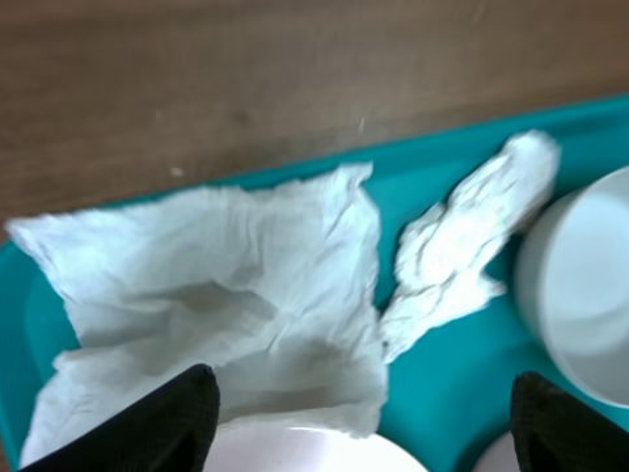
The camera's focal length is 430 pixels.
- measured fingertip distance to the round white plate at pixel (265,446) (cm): 14.4
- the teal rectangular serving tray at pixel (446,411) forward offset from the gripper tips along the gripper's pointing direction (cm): 10.2
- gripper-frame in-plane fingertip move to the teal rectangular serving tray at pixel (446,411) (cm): right: 4.5 and down: 12.2
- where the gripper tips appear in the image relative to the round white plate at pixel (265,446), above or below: above
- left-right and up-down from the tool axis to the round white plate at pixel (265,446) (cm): left: 5.0 and down: 11.4
